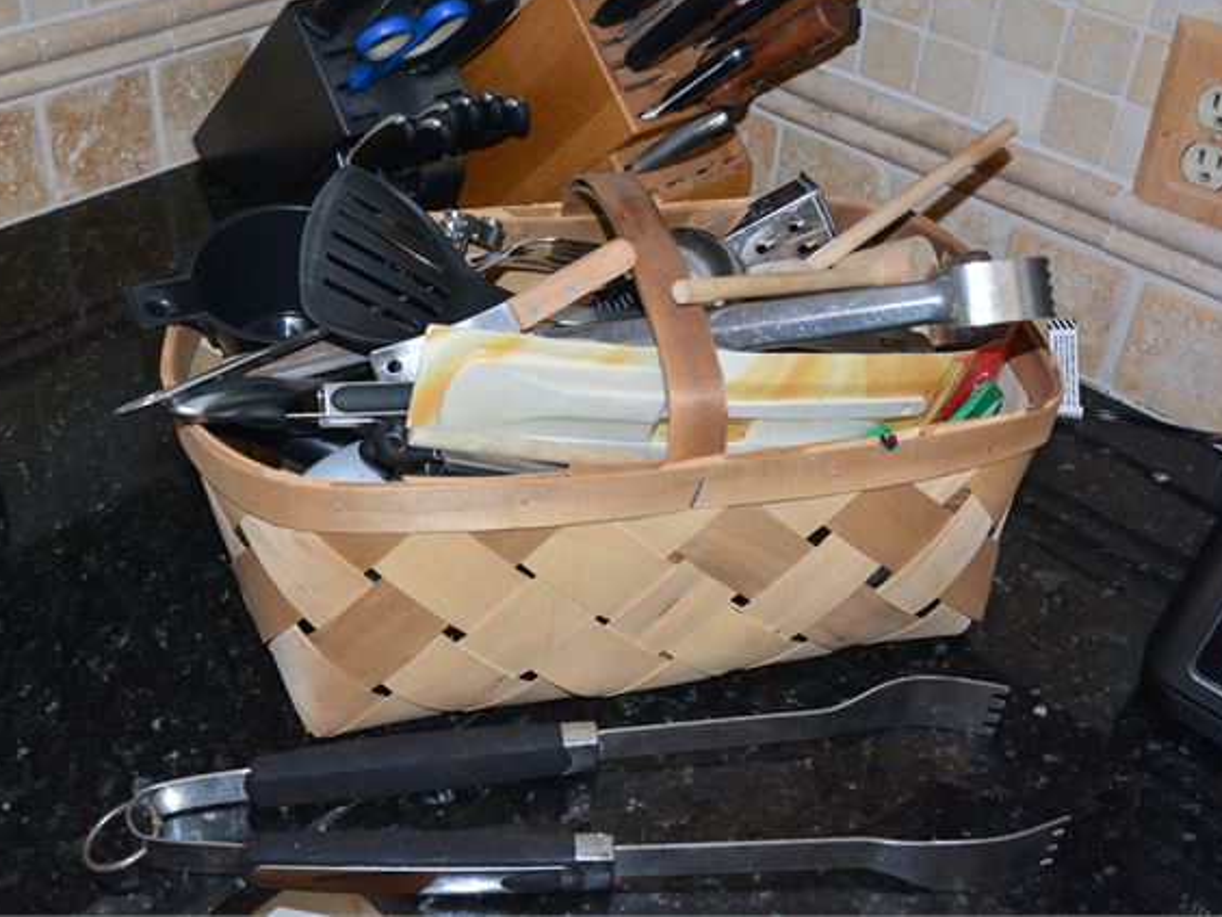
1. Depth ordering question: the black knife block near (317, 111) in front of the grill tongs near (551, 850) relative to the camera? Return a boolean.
false
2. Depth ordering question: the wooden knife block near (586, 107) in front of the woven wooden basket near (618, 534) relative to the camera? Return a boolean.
false
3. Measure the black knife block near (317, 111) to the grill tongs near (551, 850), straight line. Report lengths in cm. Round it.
A string stretched from the black knife block near (317, 111) to the grill tongs near (551, 850) would measure 52 cm.
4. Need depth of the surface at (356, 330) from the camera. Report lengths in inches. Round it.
Along the camera's viewing axis, the surface at (356, 330) is 40 in out.
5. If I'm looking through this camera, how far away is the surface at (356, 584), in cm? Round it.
Looking through the camera, the surface at (356, 584) is about 94 cm away.
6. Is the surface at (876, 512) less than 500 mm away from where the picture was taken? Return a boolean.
false
